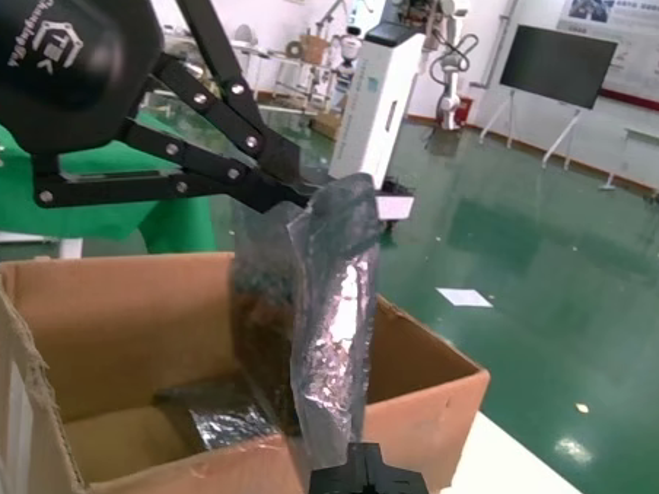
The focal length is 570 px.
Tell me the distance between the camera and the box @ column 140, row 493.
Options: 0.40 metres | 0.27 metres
0.27 metres
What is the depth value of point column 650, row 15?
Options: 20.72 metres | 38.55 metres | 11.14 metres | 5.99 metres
5.99 metres
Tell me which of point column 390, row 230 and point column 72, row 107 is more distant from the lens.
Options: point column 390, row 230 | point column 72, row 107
point column 390, row 230
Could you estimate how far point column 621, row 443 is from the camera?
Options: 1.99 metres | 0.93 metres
1.99 metres
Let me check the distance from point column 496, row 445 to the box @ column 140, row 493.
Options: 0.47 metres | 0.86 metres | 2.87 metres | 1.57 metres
0.47 metres
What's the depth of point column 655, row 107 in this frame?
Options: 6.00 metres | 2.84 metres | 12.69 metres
6.00 metres
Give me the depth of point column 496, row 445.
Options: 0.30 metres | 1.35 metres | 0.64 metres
0.64 metres
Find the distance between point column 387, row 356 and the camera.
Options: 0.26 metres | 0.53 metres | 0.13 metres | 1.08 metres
0.53 metres
